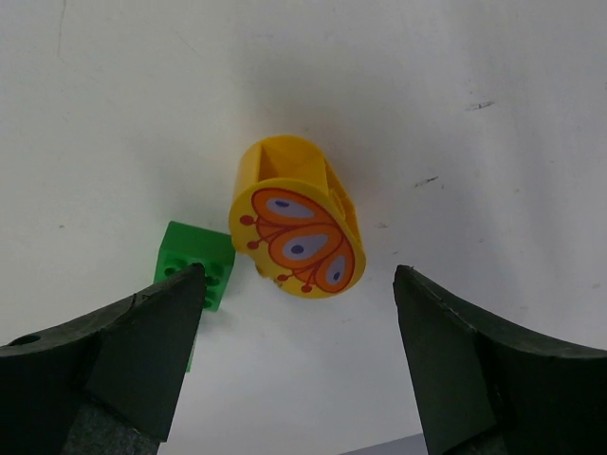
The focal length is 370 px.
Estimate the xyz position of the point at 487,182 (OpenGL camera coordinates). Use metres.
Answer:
(0.076, 0.019, -0.161)

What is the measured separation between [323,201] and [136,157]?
7.8 centimetres

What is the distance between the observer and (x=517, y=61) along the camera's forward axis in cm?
12.8

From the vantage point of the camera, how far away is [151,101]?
131 mm

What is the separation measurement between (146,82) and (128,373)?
0.308 ft

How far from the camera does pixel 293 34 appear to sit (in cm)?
11.9

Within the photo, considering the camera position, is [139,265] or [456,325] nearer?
[456,325]

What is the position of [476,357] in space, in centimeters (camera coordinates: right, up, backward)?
(3.2, -2.6, -7.1)

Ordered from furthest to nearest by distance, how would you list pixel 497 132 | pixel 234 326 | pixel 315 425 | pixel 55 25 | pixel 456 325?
pixel 315 425
pixel 234 326
pixel 497 132
pixel 55 25
pixel 456 325

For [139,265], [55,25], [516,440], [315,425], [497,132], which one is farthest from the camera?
[315,425]

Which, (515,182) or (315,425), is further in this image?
(315,425)

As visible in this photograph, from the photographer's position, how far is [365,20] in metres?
0.118

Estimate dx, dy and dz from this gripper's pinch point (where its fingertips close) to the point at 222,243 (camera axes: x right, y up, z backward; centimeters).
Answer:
(-3.5, 1.0, -2.0)

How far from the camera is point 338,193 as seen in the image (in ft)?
0.518

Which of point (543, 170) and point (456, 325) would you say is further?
point (543, 170)

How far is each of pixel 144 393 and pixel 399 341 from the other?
17.7cm

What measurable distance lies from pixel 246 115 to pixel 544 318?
0.712 ft

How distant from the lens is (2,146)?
0.140 m

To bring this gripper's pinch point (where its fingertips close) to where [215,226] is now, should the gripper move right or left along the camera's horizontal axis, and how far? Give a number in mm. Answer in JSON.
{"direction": "left", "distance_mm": 38}

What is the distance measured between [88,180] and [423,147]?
0.447ft

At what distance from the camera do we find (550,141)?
0.489 ft

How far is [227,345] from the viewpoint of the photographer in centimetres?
23.3

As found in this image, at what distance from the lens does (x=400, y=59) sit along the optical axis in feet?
0.412

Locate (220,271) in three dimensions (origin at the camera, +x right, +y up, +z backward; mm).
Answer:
(-40, -20, -163)

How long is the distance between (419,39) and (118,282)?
0.177m

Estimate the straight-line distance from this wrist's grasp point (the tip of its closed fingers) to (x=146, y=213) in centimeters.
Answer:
7.2

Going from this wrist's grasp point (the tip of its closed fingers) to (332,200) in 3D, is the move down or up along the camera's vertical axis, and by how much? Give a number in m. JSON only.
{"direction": "up", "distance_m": 0.027}
